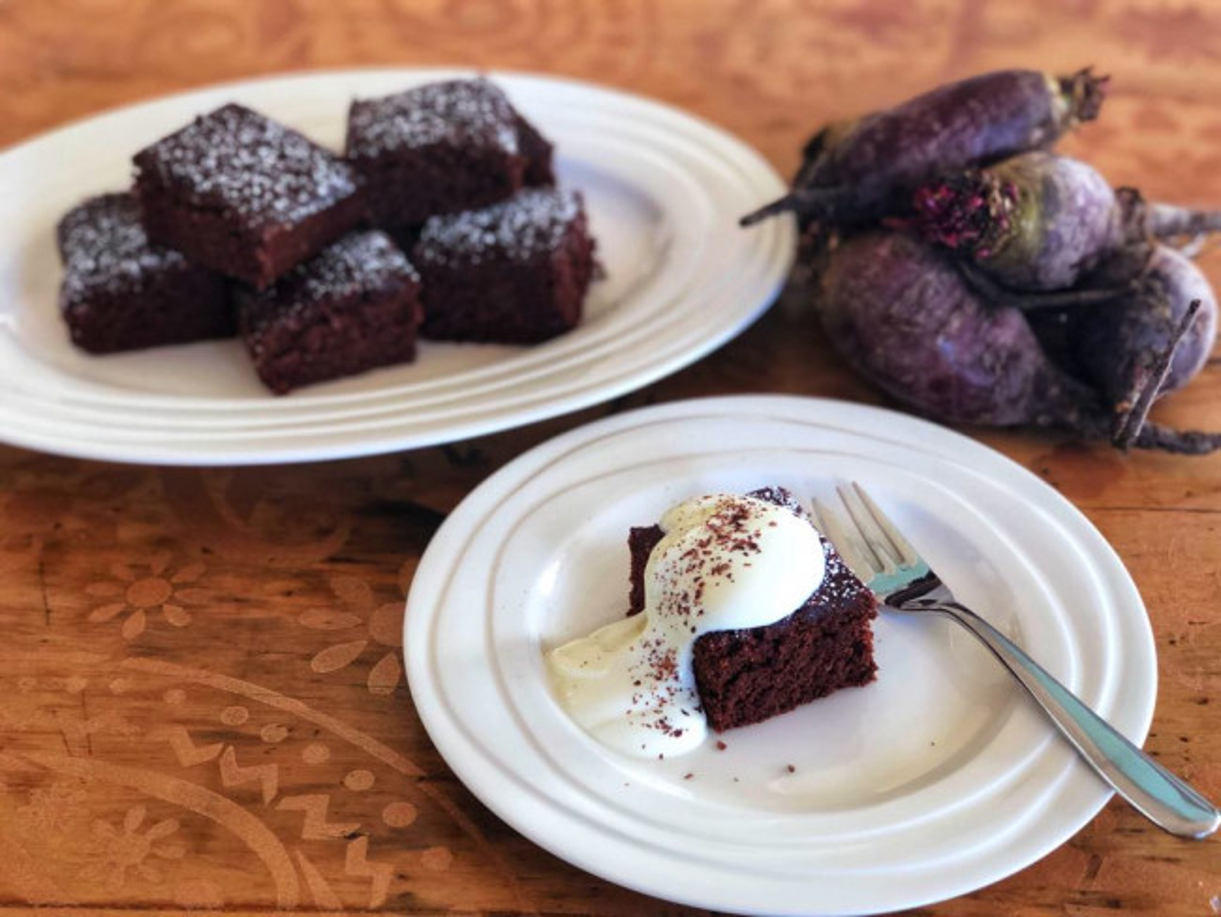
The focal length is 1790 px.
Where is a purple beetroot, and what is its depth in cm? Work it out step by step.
Position in the image: (934, 141)
Edge pixels: (742, 220), (1103, 77)
Size in pixels = sqrt((1103 - 742)^2 + (220 - 77)^2) = 388 px
Actual size ≈ 12.4 cm
Depth = focal length * actual size / size in pixels = 1790 * 12.4 / 388 = 57.2 cm
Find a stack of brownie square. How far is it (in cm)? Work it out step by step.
Position in the image: (333, 237)
Edge pixels: (66, 264), (581, 215)
Size in pixels = sqrt((581 - 66)^2 + (264 - 215)^2) = 517 px
Actual size ≈ 17.3 cm
Depth = focal length * actual size / size in pixels = 1790 * 17.3 / 517 = 59.9 cm
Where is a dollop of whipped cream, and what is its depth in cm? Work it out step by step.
Position in the image: (679, 611)
Edge pixels: (588, 731), (786, 508)
Size in pixels = sqrt((786 - 588)^2 + (731 - 508)^2) = 298 px
Actual size ≈ 7.9 cm
Depth = focal length * actual size / size in pixels = 1790 * 7.9 / 298 = 47.5 cm
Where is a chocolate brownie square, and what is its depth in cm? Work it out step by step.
Position in the image: (780, 645)
Edge pixels: (630, 613), (872, 649)
Size in pixels = sqrt((872 - 630)^2 + (649 - 613)^2) = 245 px
Actual size ≈ 6.5 cm
Depth = focal length * actual size / size in pixels = 1790 * 6.5 / 245 = 47.5 cm
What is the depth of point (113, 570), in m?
0.53
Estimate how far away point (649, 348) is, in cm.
57.0
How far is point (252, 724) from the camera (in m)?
0.48
